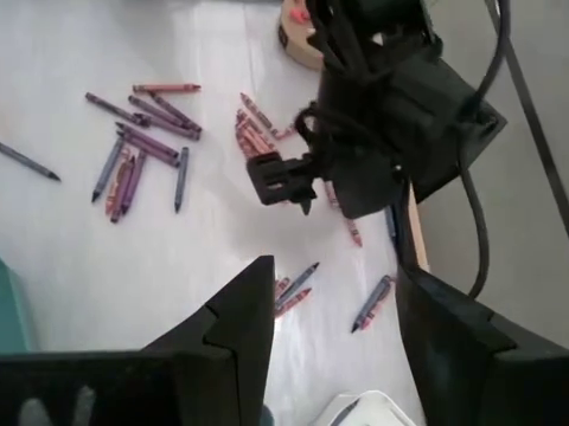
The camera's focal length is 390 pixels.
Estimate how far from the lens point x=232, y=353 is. Approx. 5.8 cm.
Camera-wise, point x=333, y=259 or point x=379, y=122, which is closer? Point x=379, y=122.
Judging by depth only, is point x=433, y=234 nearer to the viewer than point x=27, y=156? No.
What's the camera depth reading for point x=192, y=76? Approx. 57.4 cm.
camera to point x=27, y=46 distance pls Approx. 53.8 cm.
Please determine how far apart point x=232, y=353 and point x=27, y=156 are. Approx. 54.1 cm.
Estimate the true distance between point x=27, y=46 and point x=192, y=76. Approx. 22.2 cm.
